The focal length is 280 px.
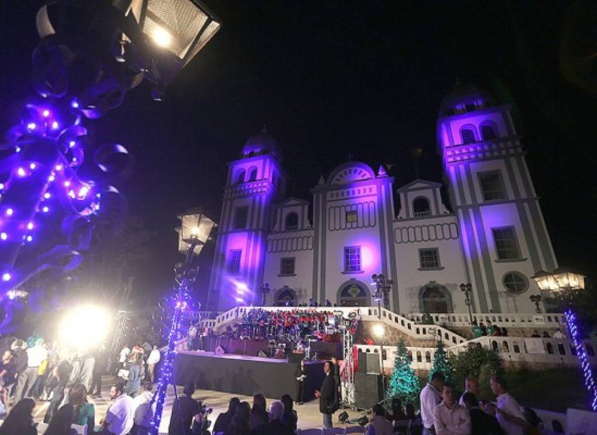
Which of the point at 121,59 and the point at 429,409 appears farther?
the point at 429,409

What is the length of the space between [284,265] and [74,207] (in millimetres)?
22249

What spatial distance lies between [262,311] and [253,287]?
18.4ft

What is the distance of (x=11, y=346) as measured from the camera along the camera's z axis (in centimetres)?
923

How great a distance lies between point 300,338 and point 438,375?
10878 mm

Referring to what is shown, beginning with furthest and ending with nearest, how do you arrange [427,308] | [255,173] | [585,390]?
[255,173] > [427,308] > [585,390]

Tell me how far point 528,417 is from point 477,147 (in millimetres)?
21097

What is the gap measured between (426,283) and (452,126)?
12.8 m

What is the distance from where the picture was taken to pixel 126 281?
24422mm

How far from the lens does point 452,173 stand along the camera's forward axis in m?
21.0

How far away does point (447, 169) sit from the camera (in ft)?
73.0

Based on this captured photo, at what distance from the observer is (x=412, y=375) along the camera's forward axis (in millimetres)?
9328

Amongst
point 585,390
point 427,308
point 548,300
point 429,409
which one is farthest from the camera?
point 427,308

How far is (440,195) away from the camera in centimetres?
2184

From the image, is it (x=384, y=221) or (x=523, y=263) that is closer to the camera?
(x=523, y=263)

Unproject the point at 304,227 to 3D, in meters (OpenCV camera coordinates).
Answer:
(0.51, 0.86, 25.16)

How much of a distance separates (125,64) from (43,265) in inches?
63.8

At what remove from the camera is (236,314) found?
61.1ft

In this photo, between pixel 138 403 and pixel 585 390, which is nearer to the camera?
pixel 138 403

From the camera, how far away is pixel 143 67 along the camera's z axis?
2307 millimetres

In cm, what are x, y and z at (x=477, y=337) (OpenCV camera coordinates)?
(782, 525, 1240)

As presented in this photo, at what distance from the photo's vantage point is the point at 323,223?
2423 centimetres

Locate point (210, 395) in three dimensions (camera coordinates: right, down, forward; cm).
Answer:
(-319, 644, 1023)
